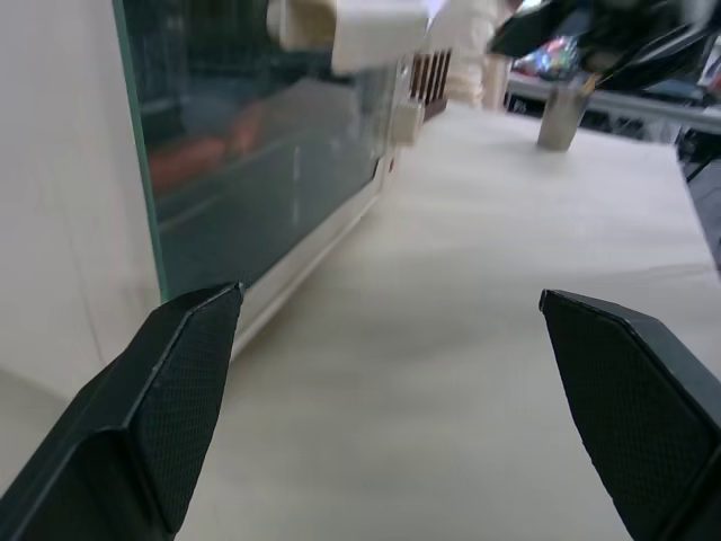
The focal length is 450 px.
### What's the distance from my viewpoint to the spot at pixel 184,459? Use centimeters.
6.8 centimeters

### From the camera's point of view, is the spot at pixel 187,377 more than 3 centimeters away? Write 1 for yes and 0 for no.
1

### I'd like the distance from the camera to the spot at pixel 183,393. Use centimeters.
6.8 centimeters

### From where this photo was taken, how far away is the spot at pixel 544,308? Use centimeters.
10.2 centimeters

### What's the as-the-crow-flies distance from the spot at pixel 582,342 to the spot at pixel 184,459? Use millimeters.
74 millimeters

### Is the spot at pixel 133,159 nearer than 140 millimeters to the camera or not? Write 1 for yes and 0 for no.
1

